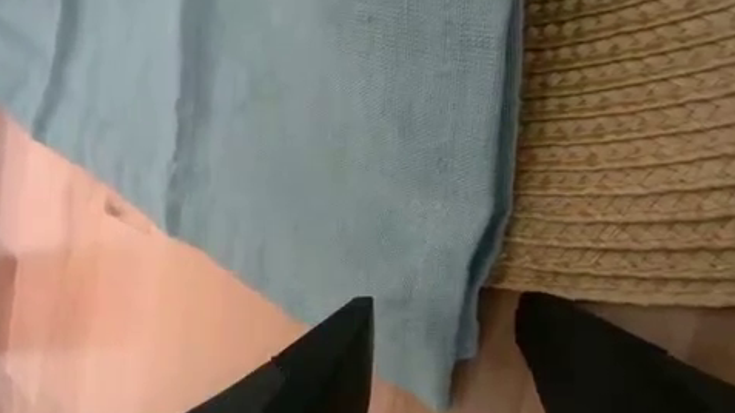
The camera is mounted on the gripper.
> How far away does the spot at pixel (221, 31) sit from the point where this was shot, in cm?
18.4 cm
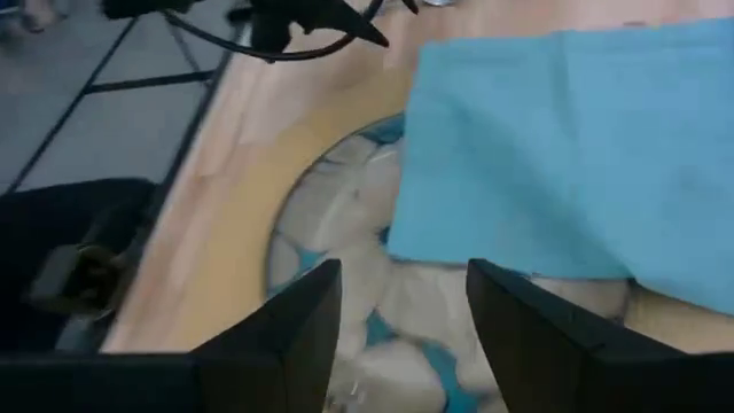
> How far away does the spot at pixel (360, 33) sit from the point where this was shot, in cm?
32.1 cm
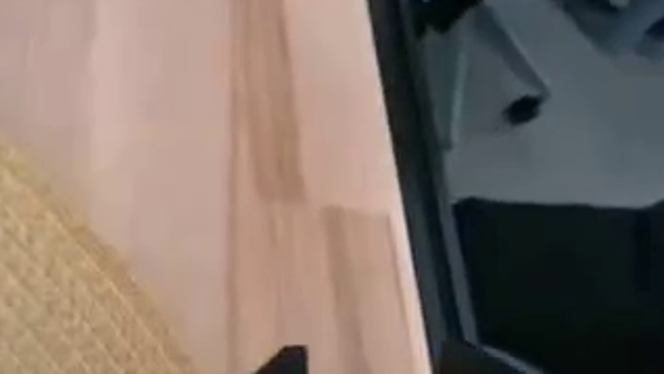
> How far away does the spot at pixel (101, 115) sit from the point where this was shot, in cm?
16.0 cm
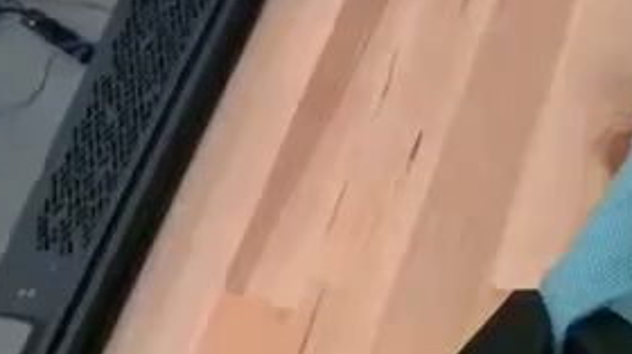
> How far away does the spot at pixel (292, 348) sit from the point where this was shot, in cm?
34.1 cm
